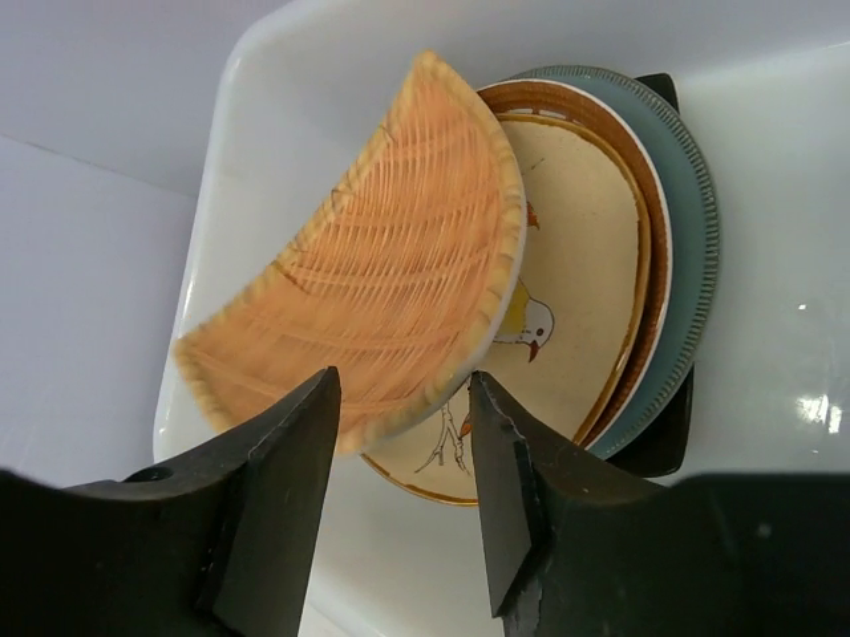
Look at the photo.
Query: Tell me the sideways offset of the blue-green round plate located at (699, 226) relative to the end effector.
a: left 4.6 inches b: right 4.6 inches
Result: b: right 4.6 inches
Query: Which way is the tan fan-shaped plate located at (379, 285), left or right of the gripper jaws?
a: right b: left
Result: b: left
Query: The brown-rimmed plate located at (656, 279) — how far ahead of the fingertips along the approach axis?
a: 3.2 inches b: 4.9 inches c: 7.4 inches d: 2.1 inches
Result: d: 2.1 inches
Query: Would the gripper have to move left or right to meet the cream bird plate located at (585, 252)?
a: right b: left
Result: a: right
Query: Say whether the brown-rimmed plate located at (656, 279) is left of the gripper.
a: Yes b: No
Result: b: No
Query: left or right of the gripper, the black-rimmed dish located at (664, 431)?
a: right b: left
Result: a: right
